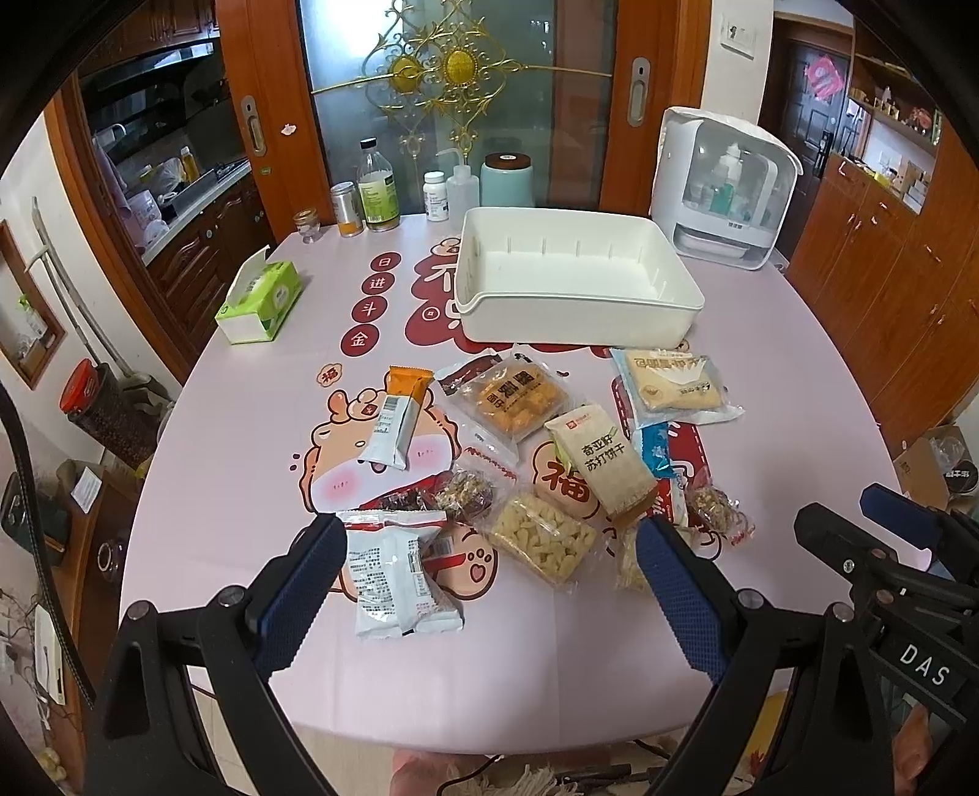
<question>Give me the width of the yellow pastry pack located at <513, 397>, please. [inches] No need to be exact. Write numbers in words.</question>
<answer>Four inches</answer>
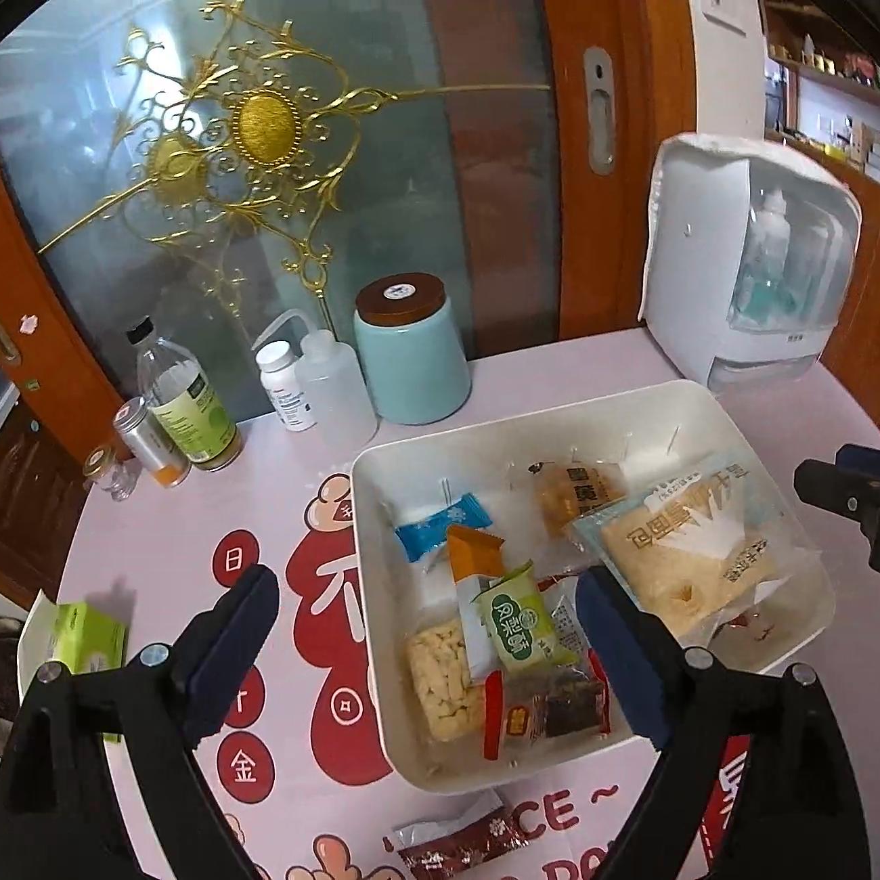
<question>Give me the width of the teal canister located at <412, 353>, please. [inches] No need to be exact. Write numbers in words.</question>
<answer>Four inches</answer>
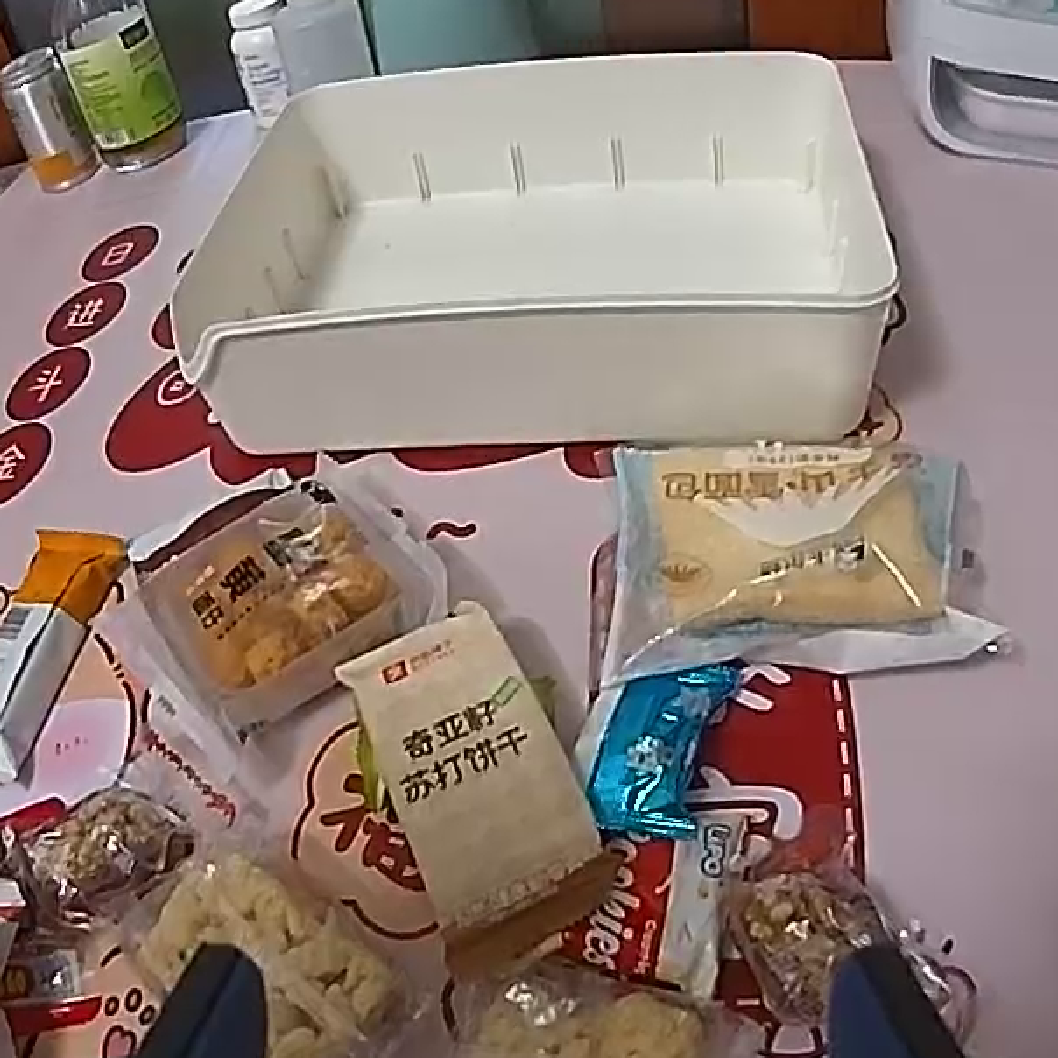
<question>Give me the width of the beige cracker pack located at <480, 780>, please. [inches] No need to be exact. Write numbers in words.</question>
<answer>Two inches</answer>
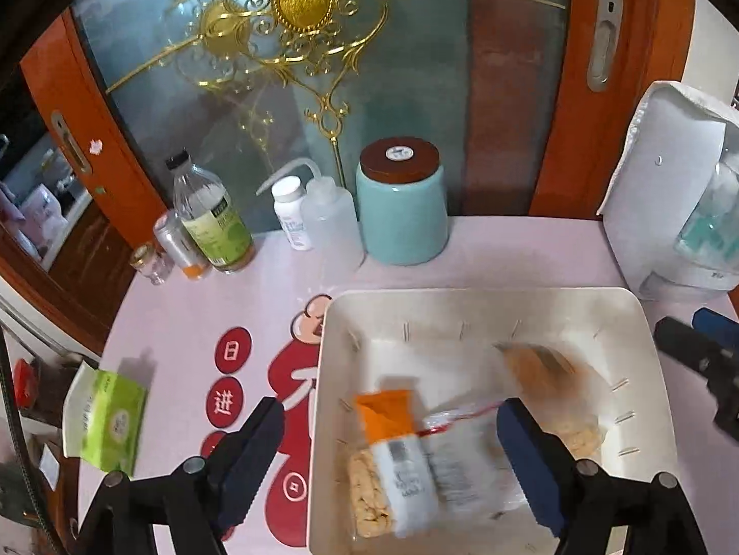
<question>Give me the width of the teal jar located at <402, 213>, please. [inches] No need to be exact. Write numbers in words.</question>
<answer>Four inches</answer>
